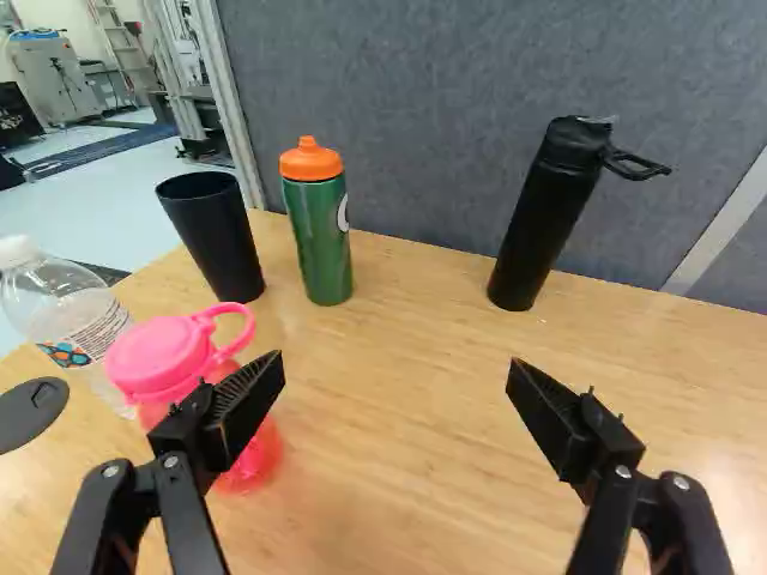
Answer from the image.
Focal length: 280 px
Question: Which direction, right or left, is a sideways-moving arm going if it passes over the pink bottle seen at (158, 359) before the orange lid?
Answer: right

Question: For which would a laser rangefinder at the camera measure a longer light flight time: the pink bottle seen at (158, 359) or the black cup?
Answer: the black cup

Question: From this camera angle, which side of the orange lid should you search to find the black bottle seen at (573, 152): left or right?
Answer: right

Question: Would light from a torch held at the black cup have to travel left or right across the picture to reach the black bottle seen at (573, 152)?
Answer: right

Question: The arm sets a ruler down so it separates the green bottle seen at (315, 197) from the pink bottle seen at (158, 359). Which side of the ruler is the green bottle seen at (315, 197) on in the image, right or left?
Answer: right

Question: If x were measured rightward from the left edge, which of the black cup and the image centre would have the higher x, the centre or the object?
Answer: the centre

